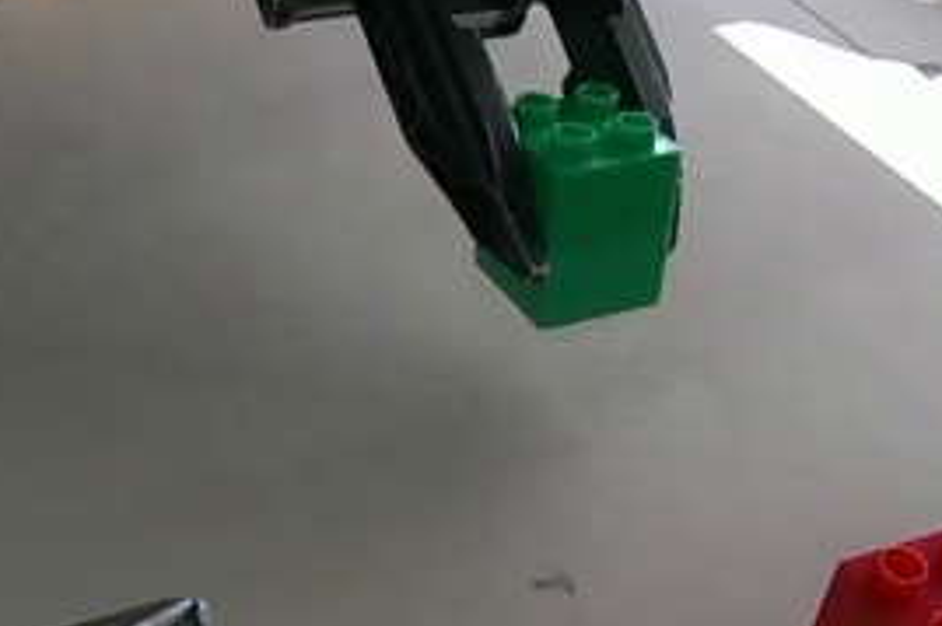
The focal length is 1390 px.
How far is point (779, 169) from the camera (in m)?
0.390
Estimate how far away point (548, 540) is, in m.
0.281
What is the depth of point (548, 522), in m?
0.285
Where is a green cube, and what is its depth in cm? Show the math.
Position in the image: (604, 169)
Edge pixels: (555, 327), (615, 93)
Apparent size = sqrt((615 - 555)^2 + (327 - 93)^2) = 242 px
True size: about 5.0 cm
Distance = focal length * true size / apparent size = 1390 * 5.0 / 242 = 28.7 cm
